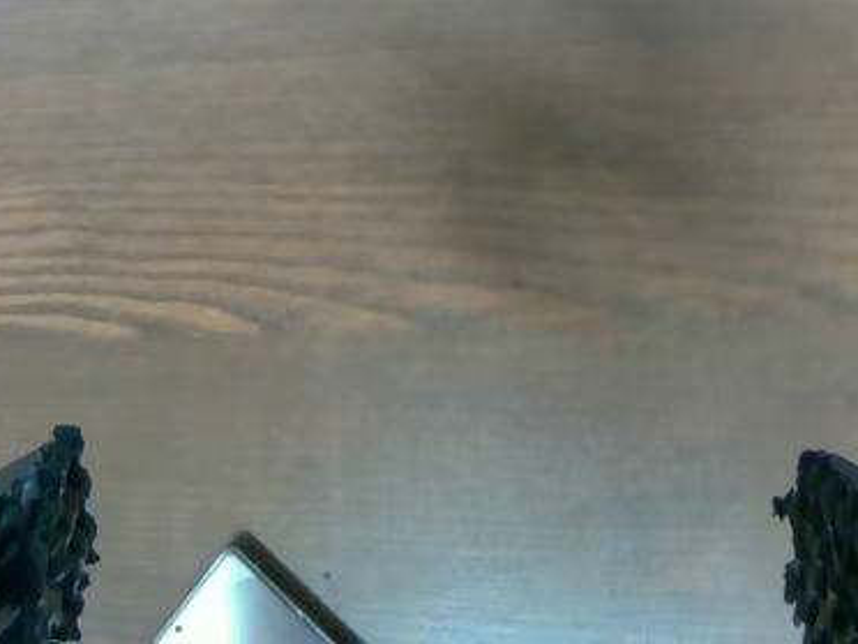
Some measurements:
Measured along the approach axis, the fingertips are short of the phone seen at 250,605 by 5.4 in.
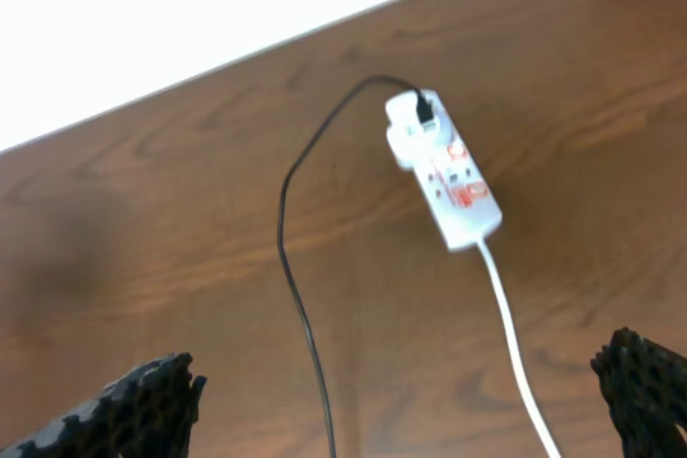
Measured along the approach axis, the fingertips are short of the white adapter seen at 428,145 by 14.5 in.
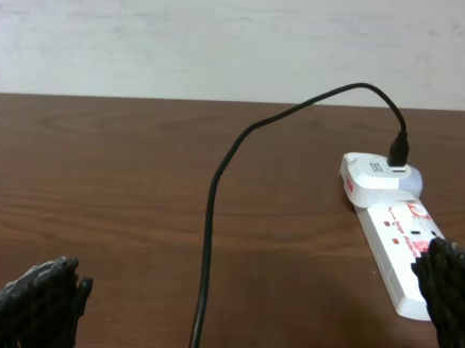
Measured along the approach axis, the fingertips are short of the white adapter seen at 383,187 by 8.5 in.
